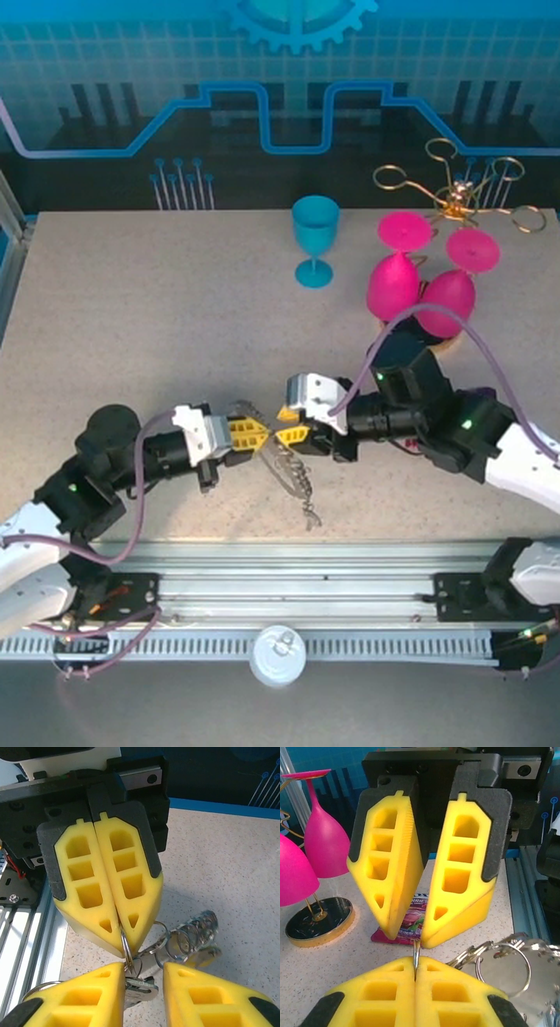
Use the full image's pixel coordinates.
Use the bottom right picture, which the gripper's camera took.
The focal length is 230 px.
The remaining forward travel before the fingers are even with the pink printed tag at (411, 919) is 29.4 cm.
